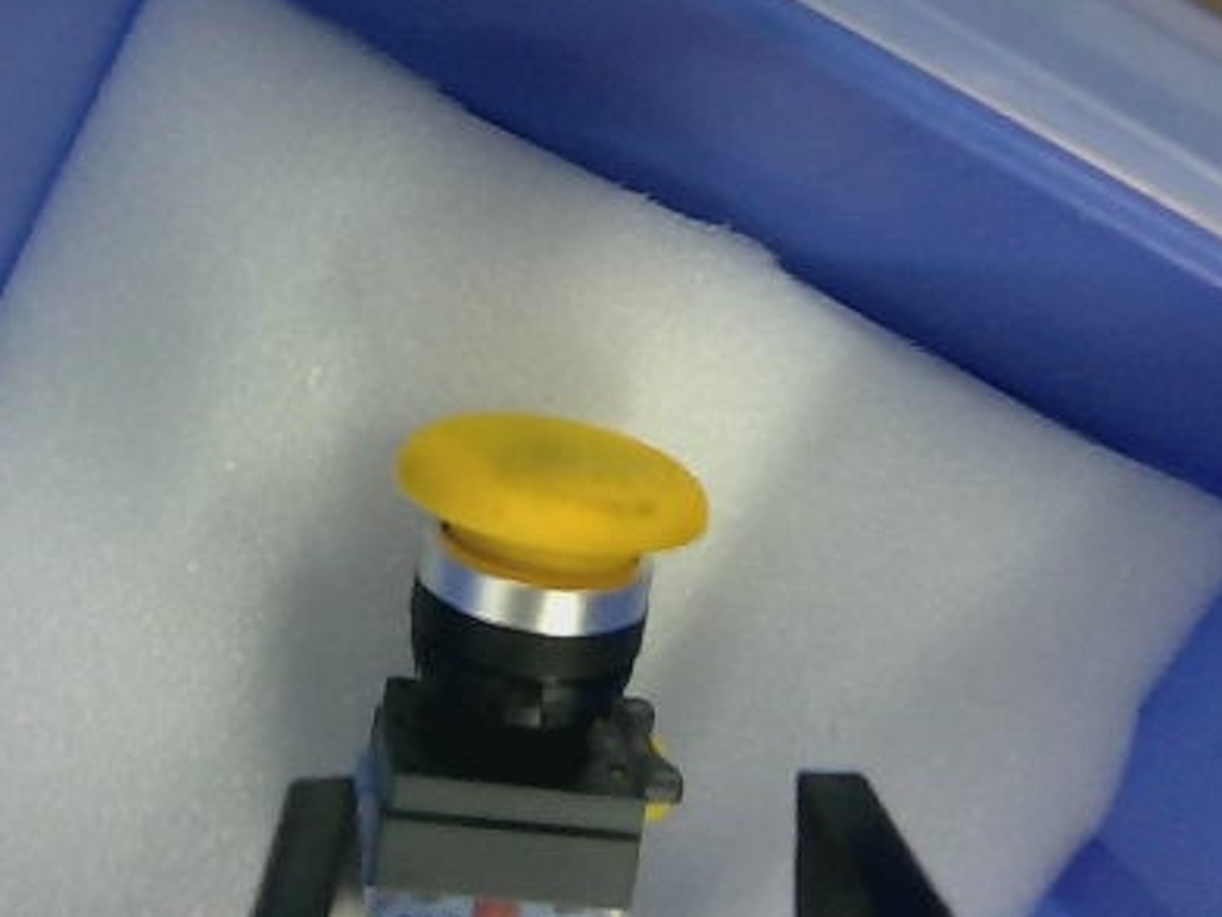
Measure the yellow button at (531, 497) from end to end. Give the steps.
Real size ≈ 3.7 cm
Opposite edges: (400, 467), (698, 536)
Size in pixels = sqrt((698 - 400)^2 + (536 - 467)^2) = 306 px
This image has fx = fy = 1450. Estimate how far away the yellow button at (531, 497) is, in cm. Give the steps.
Depth = focal length * real size / size in pixels = 1450 * 3.7 / 306 = 17.5 cm
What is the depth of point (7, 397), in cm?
19.6
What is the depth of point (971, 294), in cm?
19.0
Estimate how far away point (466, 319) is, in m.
0.198
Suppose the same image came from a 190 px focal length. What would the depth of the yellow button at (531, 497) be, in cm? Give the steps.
Depth = focal length * real size / size in pixels = 190 * 3.7 / 306 = 2.3 cm
